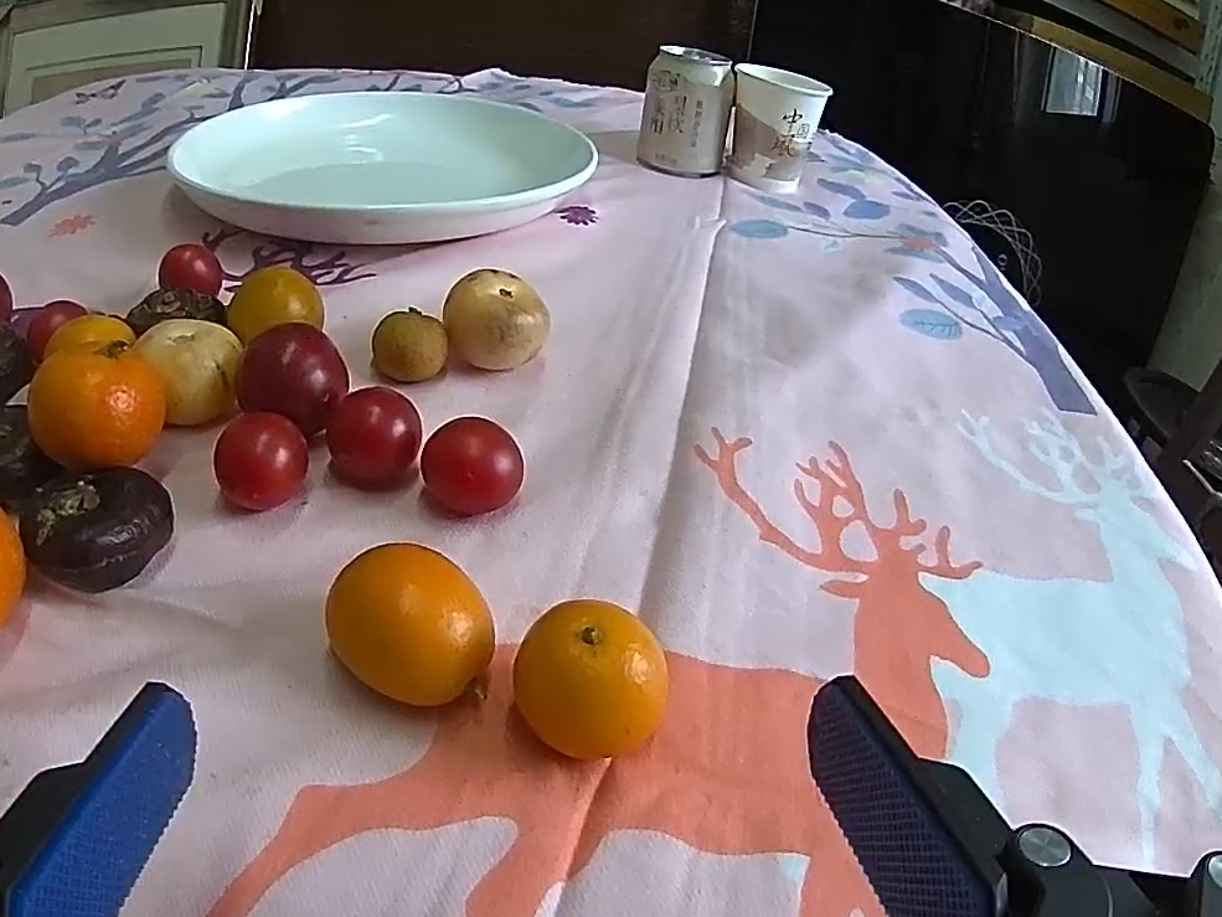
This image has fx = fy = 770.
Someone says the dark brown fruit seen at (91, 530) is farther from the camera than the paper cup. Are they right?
no
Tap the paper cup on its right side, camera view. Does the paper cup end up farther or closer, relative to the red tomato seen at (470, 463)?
closer
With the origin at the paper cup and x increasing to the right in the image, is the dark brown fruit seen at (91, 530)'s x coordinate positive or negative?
negative
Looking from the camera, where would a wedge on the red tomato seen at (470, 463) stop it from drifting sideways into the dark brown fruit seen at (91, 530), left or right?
left
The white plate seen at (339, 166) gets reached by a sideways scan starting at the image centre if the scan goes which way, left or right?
left
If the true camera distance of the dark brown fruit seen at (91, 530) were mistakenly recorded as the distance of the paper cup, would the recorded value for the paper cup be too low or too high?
too low
